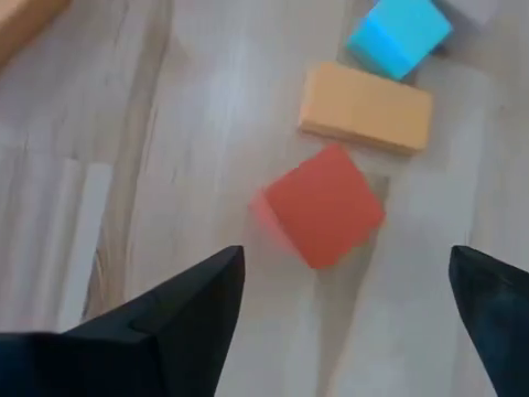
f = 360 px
Q: Is the light blue block located at (398, 32) most distant from the right or left edge of the photo?
[a] right
[b] left
A: b
Q: Would a gripper entering from the right border of the photo reach the orange block located at (366, 107) sooner than one entering from the left border?
[a] no
[b] yes
A: b
Q: If a depth cutoff kept only the closer of the red block located at (322, 206) and the orange block located at (366, 107), would the red block located at (322, 206) be cut out?
[a] yes
[b] no
A: b
